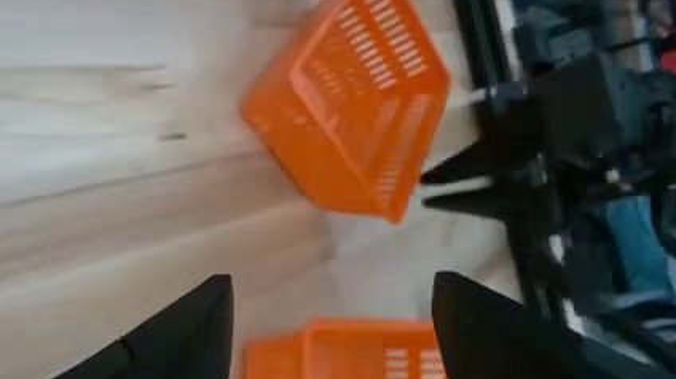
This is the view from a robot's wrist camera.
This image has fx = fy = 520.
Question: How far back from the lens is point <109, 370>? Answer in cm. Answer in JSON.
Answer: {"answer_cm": 6.2}

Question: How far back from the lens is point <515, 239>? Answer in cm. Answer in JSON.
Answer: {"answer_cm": 60.0}

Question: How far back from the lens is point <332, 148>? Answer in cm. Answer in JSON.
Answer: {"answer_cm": 29.2}

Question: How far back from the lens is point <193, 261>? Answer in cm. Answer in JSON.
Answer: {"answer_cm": 26.3}

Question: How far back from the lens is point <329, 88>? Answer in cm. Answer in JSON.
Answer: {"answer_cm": 37.9}

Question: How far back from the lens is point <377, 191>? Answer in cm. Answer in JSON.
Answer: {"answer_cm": 34.3}

